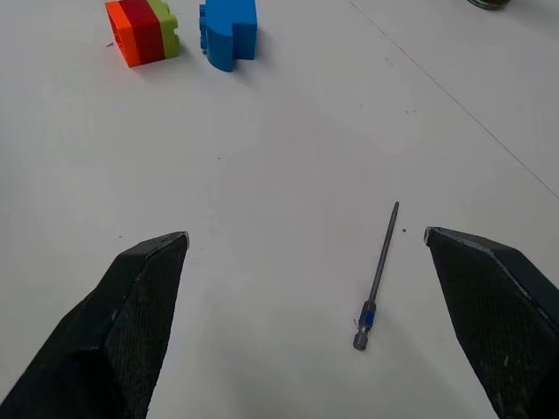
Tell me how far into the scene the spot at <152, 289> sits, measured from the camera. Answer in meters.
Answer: It's about 0.075 meters away.
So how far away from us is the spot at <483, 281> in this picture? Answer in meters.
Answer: Roughly 0.076 meters.
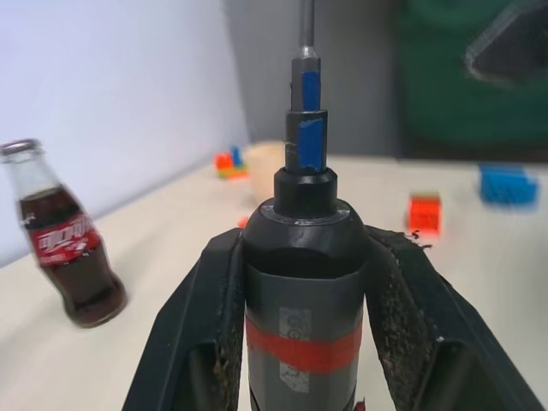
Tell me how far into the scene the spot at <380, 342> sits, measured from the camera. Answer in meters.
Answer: It's about 0.082 meters away.
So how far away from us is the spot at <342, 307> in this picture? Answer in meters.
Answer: Roughly 0.083 meters.
